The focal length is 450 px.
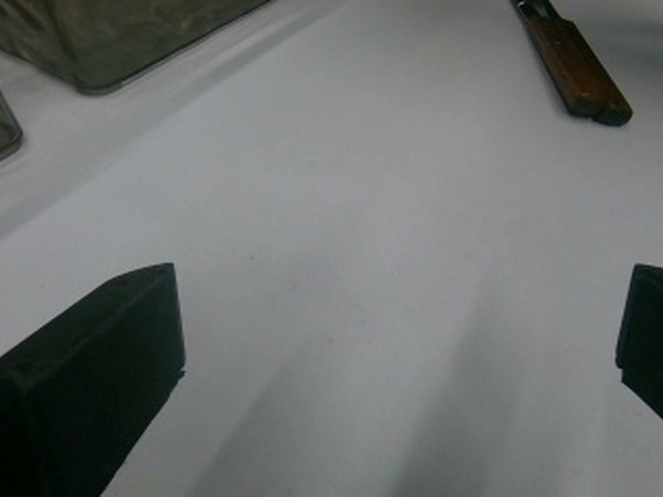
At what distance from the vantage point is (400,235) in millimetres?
165

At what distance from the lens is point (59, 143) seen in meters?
0.177

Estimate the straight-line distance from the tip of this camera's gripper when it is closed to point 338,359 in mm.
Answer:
36

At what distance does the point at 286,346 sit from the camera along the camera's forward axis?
13.4 cm

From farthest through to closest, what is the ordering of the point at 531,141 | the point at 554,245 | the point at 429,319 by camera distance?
the point at 531,141, the point at 554,245, the point at 429,319

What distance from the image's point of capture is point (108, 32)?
0.184 meters

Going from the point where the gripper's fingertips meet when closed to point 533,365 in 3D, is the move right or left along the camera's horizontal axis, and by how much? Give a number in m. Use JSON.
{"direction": "right", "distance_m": 0.047}

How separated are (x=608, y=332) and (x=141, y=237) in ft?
0.528

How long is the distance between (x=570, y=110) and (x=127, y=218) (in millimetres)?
210

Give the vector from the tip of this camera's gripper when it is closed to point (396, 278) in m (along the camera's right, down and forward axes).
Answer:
(0.006, 0.003, 0.040)

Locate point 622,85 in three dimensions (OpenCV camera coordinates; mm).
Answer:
(170, -95, 250)

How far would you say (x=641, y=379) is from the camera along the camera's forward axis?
7.3cm

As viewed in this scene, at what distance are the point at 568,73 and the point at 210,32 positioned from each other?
0.187m

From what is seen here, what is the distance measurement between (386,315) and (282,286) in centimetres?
3.5

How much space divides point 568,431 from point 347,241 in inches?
3.59

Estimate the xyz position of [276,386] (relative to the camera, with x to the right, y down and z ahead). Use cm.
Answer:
(-1.5, 3.9, 12.7)

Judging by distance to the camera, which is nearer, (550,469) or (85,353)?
(85,353)

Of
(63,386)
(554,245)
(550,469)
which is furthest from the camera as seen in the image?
(554,245)

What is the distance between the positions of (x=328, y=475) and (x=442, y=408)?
37 millimetres

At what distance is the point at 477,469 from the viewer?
117 mm

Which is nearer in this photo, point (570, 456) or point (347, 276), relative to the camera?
point (570, 456)

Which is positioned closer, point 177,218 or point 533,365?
point 533,365

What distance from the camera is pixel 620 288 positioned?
0.159m

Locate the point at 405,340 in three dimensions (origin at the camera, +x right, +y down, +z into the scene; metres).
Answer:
(0.023, 0.029, 0.139)

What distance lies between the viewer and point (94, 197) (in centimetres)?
16.3

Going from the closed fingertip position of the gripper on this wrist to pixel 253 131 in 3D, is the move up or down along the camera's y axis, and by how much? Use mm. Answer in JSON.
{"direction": "up", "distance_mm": 57}

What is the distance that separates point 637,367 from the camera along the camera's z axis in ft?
0.242
